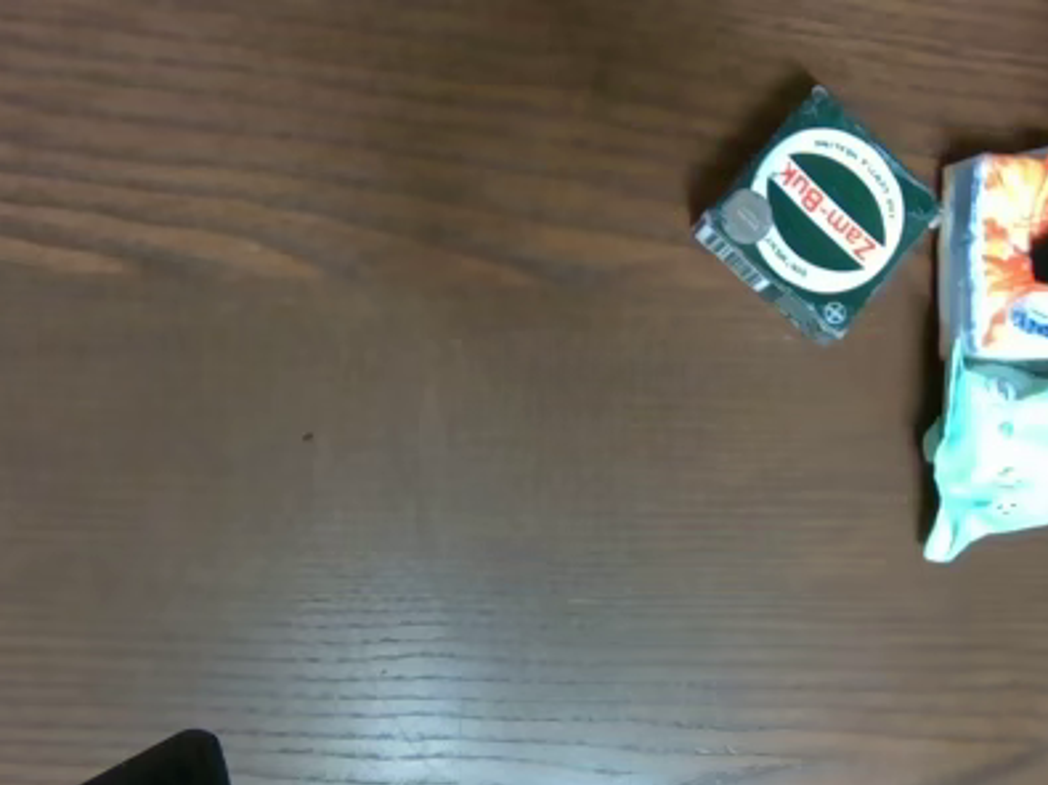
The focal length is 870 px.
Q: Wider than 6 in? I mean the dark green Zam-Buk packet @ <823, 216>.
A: No.
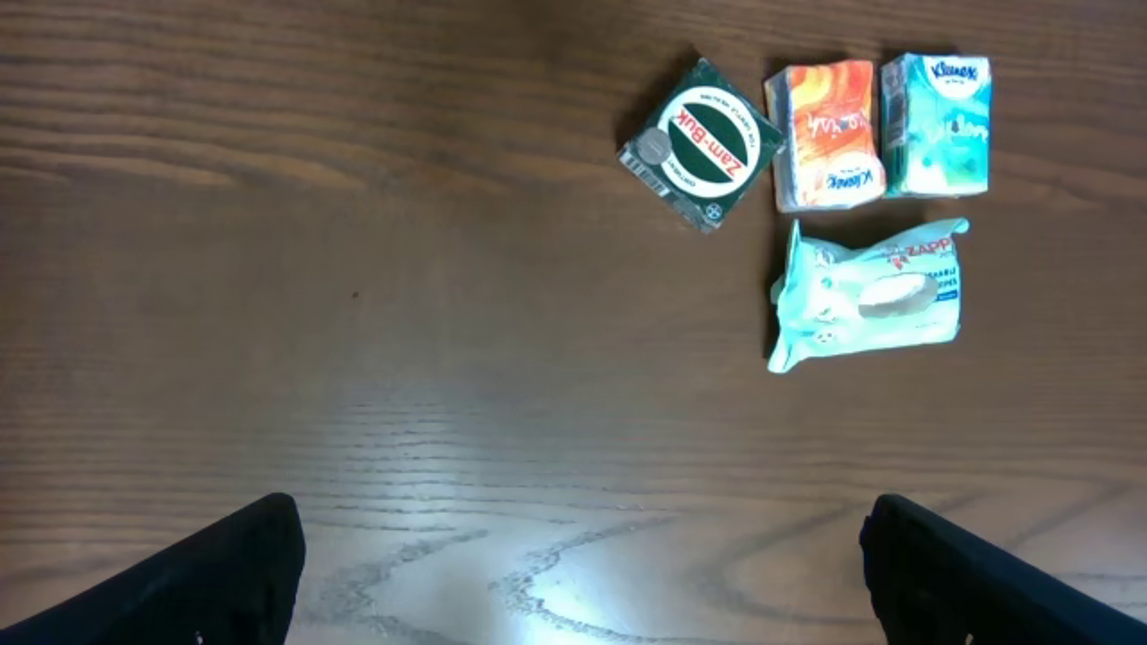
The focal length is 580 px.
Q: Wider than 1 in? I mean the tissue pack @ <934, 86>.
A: Yes.
